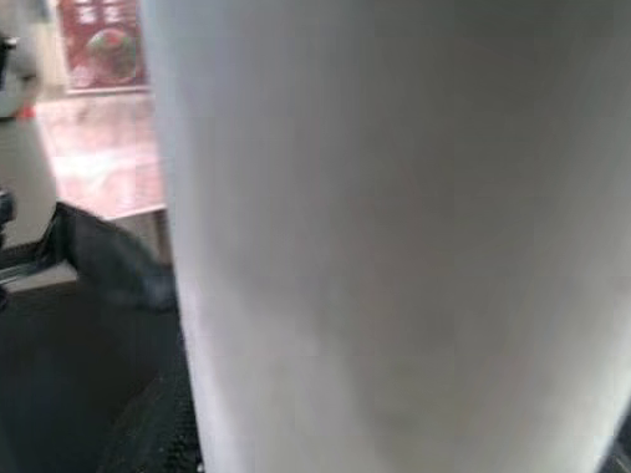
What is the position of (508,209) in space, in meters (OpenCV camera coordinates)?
(0.017, -0.002, 0.045)

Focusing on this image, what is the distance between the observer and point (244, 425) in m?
0.060

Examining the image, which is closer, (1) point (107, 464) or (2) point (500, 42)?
(2) point (500, 42)

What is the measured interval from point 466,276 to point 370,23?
24mm

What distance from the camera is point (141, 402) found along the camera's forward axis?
6.9 centimetres

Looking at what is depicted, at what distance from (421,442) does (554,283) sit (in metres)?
0.023

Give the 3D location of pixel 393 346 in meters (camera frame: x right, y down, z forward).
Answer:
(0.008, 0.011, 0.051)

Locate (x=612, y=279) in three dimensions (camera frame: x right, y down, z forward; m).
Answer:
(0.028, 0.004, 0.049)

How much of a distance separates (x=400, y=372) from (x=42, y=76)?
666 mm

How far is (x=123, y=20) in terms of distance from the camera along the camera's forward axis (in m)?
0.576

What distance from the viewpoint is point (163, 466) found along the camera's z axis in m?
0.060

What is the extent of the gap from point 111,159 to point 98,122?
0.047 metres

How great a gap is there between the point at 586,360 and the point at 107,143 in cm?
64.2

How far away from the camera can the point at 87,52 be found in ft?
1.874

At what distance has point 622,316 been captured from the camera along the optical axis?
0.052 meters

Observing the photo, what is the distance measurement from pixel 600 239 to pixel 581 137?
1.0 centimetres

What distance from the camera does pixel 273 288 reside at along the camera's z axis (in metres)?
0.052

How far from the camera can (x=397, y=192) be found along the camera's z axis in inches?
1.79

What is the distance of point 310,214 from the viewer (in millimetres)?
48

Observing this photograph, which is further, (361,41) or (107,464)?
(107,464)
